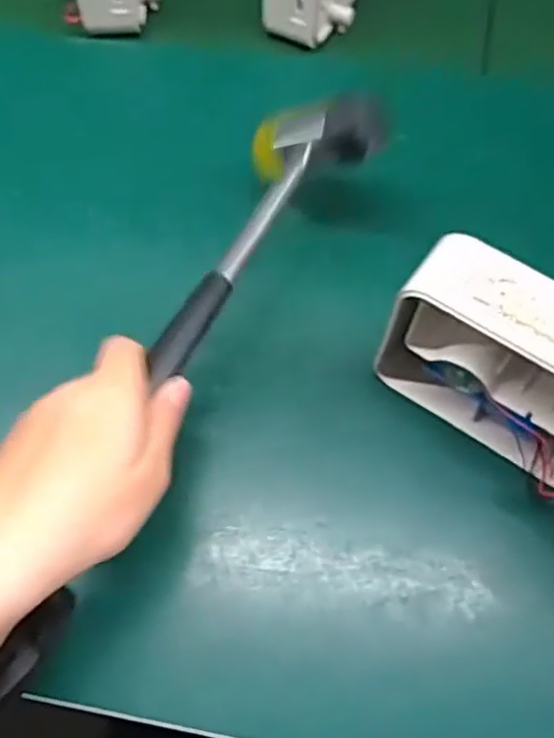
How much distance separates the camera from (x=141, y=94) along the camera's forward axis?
0.516 meters

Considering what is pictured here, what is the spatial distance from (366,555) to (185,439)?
5.02 inches

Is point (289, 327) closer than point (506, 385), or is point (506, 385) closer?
point (506, 385)

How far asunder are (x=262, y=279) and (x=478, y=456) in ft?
0.564

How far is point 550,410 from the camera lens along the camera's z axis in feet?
1.091

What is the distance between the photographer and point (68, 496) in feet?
0.863

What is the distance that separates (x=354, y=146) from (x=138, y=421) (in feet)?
0.620

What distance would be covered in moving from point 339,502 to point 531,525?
103 mm

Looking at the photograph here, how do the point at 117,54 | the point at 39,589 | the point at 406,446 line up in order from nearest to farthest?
the point at 39,589 → the point at 406,446 → the point at 117,54

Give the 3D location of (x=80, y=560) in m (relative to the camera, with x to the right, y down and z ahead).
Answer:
(-0.080, 0.079, 0.258)

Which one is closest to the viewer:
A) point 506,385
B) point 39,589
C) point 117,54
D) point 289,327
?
point 39,589

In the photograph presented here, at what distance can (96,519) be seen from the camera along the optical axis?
26.4cm

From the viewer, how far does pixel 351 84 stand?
1.712ft

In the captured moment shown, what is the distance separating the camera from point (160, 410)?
312mm

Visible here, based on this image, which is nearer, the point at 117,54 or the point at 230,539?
the point at 230,539

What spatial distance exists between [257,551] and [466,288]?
169 mm

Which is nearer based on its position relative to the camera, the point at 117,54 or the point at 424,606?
the point at 424,606

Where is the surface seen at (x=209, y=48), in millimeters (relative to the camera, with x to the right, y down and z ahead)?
(-53, -233, 533)

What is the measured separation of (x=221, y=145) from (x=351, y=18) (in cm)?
12.7

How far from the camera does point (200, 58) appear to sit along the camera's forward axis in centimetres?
53.1

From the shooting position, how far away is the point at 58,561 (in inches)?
9.97

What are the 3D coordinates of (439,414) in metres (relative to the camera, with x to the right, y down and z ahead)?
(0.090, 0.030, 0.388)

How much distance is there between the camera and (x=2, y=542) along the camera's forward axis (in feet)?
0.825
